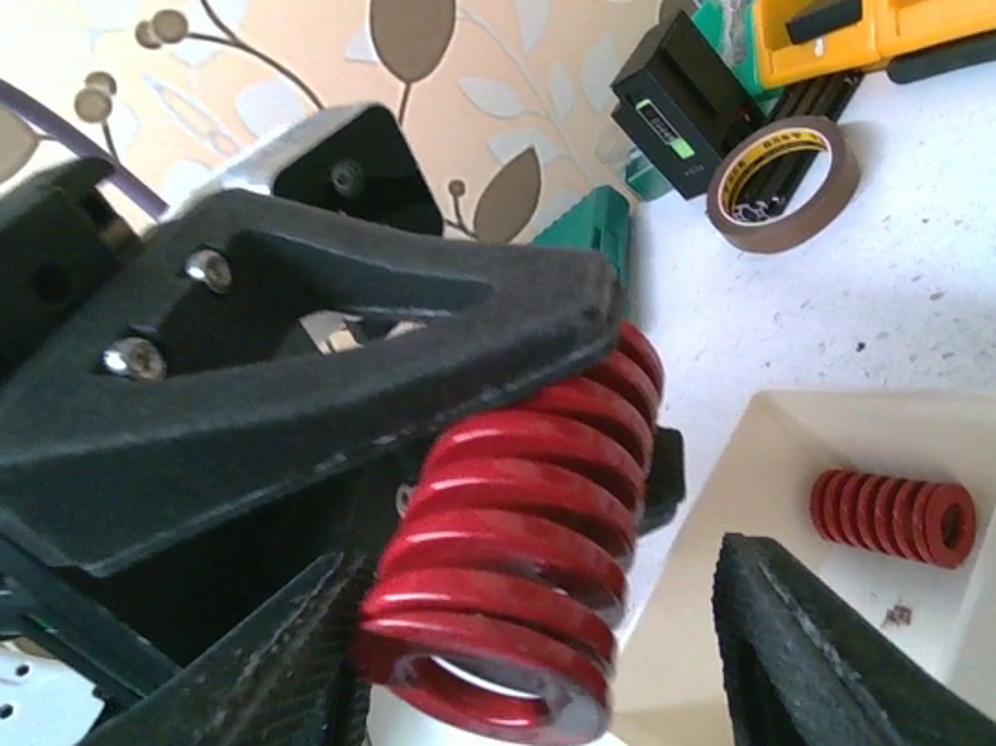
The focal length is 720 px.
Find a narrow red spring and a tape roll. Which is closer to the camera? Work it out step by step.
Narrow red spring: pixel (500, 584), depth: about 7.8 cm
Tape roll: pixel (796, 134), depth: about 49.1 cm
Comparison: 7.8 < 49.1
Answer: narrow red spring
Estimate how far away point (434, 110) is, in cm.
69.3
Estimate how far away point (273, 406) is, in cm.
8.9
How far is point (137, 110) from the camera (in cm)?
59.3
